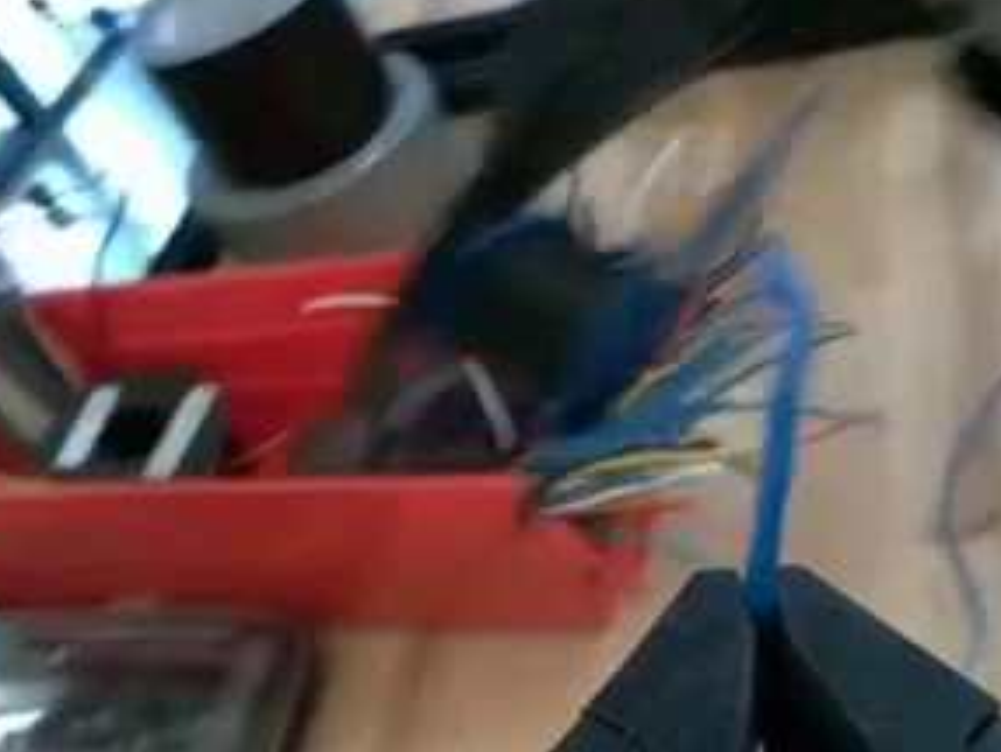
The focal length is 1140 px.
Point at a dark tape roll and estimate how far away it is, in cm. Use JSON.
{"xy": [260, 61], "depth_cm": 50.4}
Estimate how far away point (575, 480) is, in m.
0.343
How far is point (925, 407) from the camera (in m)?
0.414
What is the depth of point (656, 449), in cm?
34.9
